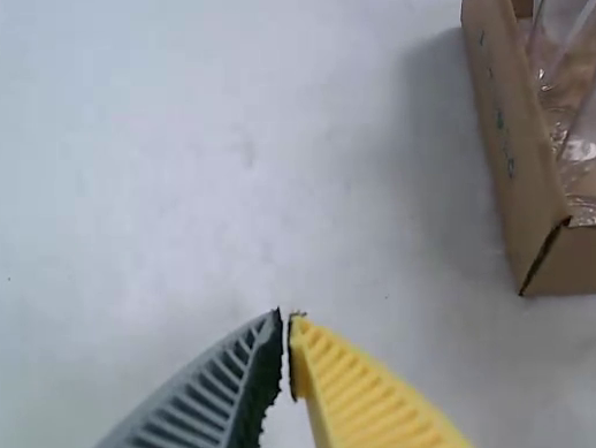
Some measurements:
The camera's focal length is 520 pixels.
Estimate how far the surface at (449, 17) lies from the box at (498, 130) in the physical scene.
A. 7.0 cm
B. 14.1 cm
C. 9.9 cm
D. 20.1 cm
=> C
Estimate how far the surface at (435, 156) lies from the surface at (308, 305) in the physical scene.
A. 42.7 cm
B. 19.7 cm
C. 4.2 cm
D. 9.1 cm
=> D
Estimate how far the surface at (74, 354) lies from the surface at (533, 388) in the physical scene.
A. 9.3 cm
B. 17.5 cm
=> B
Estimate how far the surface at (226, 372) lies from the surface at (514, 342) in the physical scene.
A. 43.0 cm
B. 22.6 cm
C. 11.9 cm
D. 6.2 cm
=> C
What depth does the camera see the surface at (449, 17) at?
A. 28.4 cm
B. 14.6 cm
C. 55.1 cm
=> A
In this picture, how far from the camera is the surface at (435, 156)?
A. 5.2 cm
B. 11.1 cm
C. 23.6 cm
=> C
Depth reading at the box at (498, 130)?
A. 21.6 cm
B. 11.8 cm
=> A
